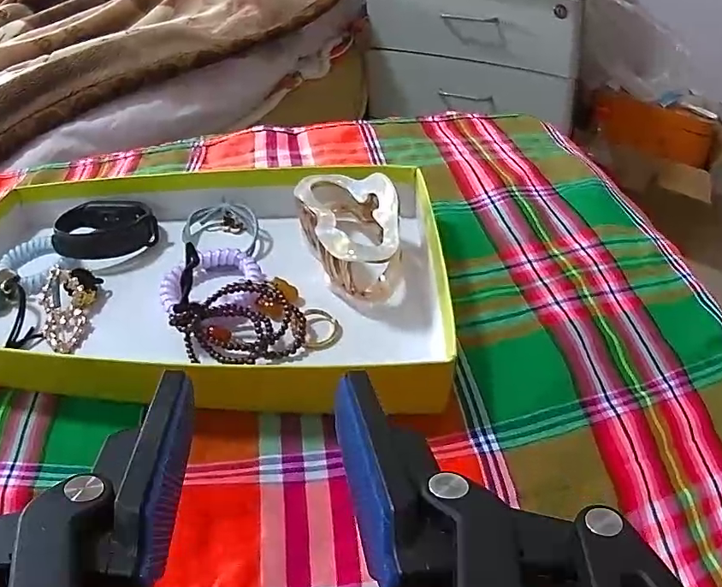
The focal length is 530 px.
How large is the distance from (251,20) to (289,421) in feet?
2.367

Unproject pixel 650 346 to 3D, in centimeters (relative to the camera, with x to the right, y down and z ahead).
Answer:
(14.7, 2.8, 23.6)

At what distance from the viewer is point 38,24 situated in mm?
990

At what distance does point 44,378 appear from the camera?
0.202 meters

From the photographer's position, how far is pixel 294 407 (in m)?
0.209

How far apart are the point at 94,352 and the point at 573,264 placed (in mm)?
256

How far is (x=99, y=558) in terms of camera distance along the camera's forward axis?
63mm

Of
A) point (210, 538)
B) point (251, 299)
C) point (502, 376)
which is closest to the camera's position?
point (210, 538)

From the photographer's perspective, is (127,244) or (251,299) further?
(127,244)

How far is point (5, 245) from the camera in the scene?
29.2 centimetres

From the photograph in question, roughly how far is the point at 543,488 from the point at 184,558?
0.442 ft

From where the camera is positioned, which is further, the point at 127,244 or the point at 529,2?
the point at 529,2

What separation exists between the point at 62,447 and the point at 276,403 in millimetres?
96

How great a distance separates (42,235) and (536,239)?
12.70 inches

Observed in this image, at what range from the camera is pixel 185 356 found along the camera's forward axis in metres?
0.233

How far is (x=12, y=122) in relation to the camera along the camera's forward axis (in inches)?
19.33

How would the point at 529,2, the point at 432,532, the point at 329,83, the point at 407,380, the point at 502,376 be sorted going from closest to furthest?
the point at 432,532 → the point at 407,380 → the point at 502,376 → the point at 529,2 → the point at 329,83

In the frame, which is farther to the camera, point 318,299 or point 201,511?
point 318,299

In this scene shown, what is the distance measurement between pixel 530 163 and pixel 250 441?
0.280m

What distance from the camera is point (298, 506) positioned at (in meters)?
0.182

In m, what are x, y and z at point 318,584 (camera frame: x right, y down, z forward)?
(-0.010, 0.099, 0.160)

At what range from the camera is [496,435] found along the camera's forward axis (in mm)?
205

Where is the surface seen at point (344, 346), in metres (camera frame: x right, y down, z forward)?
(-0.007, 0.024, 0.240)
